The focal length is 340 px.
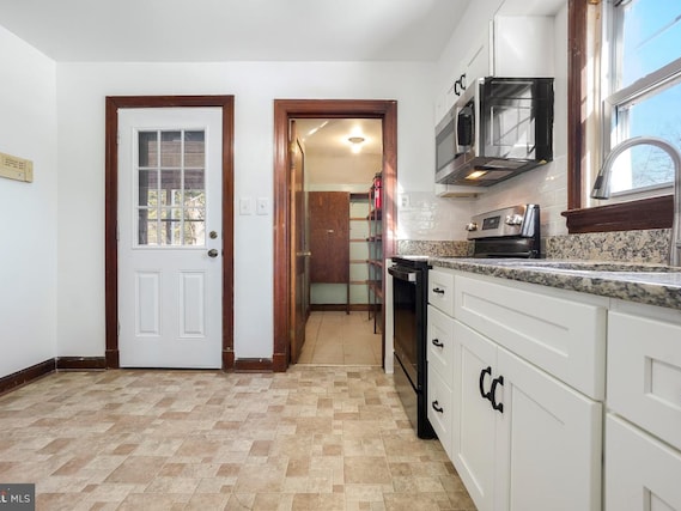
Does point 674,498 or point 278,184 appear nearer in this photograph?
point 674,498

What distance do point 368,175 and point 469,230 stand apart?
322cm

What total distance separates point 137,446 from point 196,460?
1.08 feet

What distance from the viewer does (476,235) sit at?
196 centimetres

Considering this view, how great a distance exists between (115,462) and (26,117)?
236 centimetres

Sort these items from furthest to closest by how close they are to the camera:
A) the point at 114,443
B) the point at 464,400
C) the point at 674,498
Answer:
1. the point at 114,443
2. the point at 464,400
3. the point at 674,498

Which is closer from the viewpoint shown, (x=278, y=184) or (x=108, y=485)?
(x=108, y=485)

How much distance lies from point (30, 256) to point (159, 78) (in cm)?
158

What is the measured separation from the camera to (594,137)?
1.37 meters

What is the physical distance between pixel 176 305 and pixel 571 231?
8.23ft

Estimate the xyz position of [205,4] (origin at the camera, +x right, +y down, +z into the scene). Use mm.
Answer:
(-784, -1456, 1950)

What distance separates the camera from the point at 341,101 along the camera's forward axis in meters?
2.53

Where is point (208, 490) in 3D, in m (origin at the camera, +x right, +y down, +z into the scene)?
(-0.50, 0.88, 1.27)

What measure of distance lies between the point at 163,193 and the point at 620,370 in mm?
2786

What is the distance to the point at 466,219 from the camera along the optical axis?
2.55 meters

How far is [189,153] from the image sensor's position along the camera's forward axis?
256 centimetres

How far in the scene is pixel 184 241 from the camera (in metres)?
2.56

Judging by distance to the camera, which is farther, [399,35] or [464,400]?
[399,35]

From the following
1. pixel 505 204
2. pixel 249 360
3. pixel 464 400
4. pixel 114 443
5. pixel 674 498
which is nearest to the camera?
pixel 674 498

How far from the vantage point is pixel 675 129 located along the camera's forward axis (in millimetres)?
1109

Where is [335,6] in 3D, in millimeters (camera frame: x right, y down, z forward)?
(-28, -1436, 1954)

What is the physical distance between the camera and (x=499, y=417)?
92 cm

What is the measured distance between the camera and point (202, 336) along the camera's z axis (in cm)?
253
